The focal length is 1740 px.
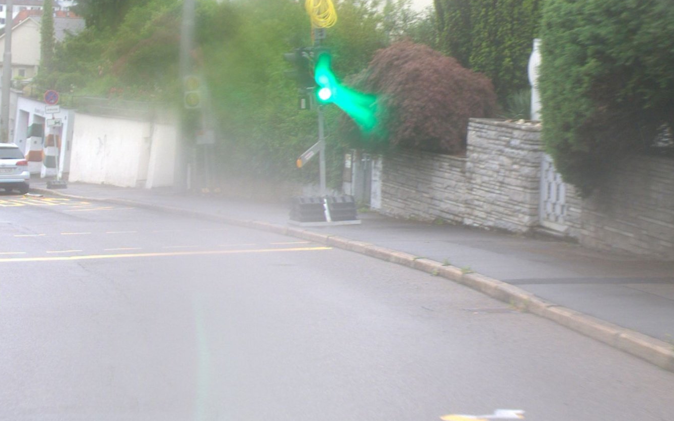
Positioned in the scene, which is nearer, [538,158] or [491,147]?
[538,158]

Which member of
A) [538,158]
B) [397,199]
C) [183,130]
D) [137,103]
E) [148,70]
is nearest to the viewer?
[538,158]

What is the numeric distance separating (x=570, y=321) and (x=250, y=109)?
2570 cm

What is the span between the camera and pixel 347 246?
24673 mm

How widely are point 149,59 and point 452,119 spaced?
29745 millimetres

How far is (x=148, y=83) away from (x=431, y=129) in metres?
29.8

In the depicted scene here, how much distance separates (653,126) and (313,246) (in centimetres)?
642

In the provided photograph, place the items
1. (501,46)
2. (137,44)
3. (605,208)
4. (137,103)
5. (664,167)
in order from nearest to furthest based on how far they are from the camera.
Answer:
(664,167) → (605,208) → (501,46) → (137,103) → (137,44)

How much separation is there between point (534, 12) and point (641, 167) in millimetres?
8988

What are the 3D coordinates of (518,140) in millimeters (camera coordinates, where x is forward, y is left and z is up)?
(25566, -2672, 1027)

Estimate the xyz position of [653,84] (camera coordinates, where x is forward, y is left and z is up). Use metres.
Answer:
(19.20, -3.51, 1.39)

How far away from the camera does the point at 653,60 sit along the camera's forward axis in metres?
18.9

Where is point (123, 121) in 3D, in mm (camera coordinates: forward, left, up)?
(52899, 6503, 2703)

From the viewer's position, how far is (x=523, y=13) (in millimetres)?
29382

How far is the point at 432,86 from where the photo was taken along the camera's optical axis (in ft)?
93.5

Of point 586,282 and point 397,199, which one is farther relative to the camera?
point 397,199

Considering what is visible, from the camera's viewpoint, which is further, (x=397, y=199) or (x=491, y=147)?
(x=397, y=199)

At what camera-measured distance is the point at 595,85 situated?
19.9 metres

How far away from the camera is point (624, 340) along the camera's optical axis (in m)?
12.9

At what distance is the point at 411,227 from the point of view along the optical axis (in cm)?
2739

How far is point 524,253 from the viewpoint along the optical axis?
2175 centimetres

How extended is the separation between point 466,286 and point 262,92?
21.5 m

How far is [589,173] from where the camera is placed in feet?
69.1
